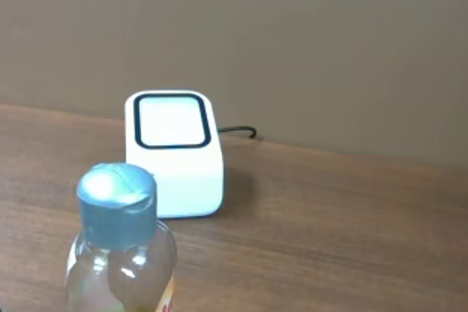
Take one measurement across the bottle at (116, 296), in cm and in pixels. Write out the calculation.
Actual size: about 4.3 cm
Endpoints: (66, 297), (171, 296)
Size in pixels = sqrt((171 - 66)^2 + (297 - 296)^2) = 105 px
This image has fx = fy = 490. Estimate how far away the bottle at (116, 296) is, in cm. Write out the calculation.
Distance from the camera = focal length * actual size / size in pixels = 490 * 4.3 / 105 = 20.1 cm
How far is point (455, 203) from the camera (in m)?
0.524
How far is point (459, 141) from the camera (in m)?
0.594
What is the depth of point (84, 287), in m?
0.197
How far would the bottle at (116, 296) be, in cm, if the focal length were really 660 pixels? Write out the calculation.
Distance from the camera = focal length * actual size / size in pixels = 660 * 4.3 / 105 = 27.0 cm
